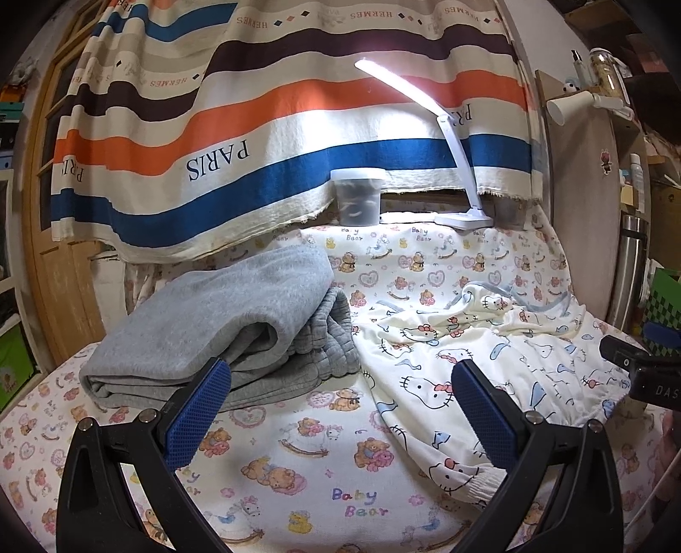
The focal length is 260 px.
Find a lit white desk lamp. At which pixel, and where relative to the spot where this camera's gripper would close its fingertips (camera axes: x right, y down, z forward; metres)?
(451, 140), offset (0.215, -0.310, 0.283)

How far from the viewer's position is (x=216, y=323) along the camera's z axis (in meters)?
0.22

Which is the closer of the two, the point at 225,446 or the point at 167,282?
the point at 225,446

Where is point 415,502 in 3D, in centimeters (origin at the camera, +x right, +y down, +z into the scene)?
(5.1, 14.6, 12.3)

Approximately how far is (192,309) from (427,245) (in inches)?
15.89

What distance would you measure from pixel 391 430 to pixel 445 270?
36.0cm

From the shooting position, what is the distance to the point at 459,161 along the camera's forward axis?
0.44m

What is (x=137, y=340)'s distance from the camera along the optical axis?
22.5 centimetres

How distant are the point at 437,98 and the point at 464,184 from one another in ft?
0.64

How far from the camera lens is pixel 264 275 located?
0.974ft

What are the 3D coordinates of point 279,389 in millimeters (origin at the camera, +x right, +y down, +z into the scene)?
(-56, 100, 229)

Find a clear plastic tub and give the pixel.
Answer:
[356,196]

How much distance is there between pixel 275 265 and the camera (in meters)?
0.31

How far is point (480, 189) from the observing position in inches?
16.74

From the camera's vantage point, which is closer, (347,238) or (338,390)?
(338,390)

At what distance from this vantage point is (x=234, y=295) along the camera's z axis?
267 millimetres

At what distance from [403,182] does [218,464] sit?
0.52 metres

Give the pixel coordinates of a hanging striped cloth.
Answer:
(264, 128)

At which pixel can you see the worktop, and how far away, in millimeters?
[298, 477], 150 millimeters

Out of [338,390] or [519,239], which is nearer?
[338,390]

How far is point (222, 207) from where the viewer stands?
15.62 inches
